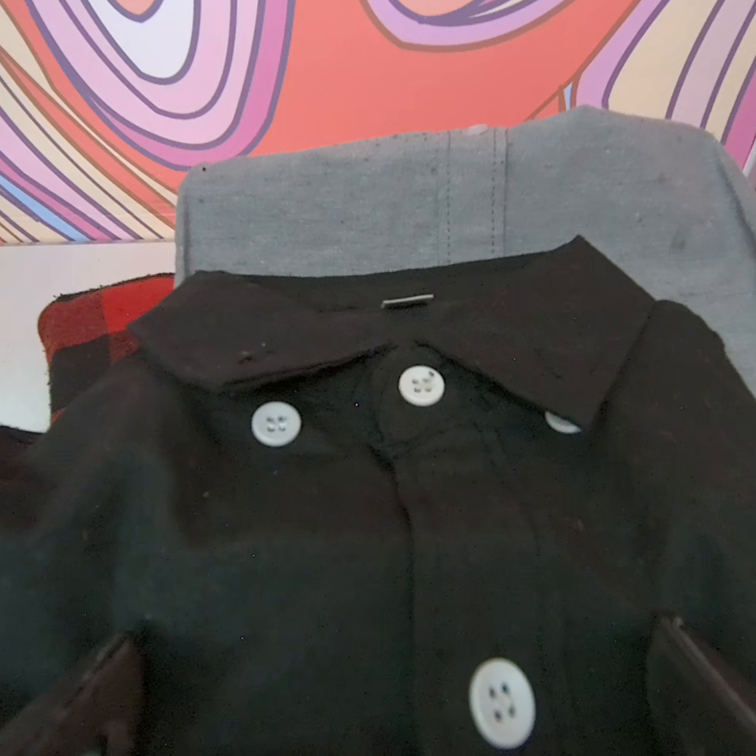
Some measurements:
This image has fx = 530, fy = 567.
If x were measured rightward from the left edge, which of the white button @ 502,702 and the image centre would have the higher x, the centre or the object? the object
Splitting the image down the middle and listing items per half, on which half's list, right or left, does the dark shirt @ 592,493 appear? right
